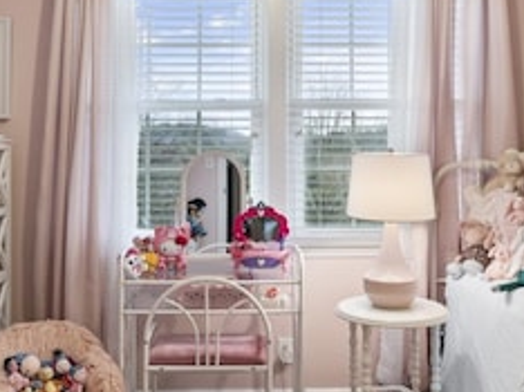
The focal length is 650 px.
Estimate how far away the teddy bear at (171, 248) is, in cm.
288.1
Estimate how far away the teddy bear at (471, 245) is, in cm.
296.9
